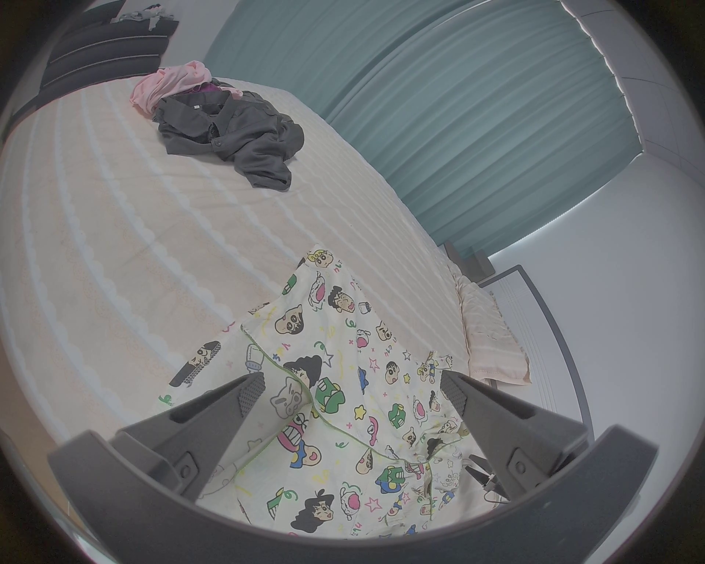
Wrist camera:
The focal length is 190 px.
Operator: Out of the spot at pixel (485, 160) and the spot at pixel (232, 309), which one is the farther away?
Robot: The spot at pixel (485, 160).
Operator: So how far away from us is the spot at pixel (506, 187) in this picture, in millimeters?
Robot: 1101 millimeters.
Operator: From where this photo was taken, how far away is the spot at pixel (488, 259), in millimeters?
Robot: 1424 millimeters.
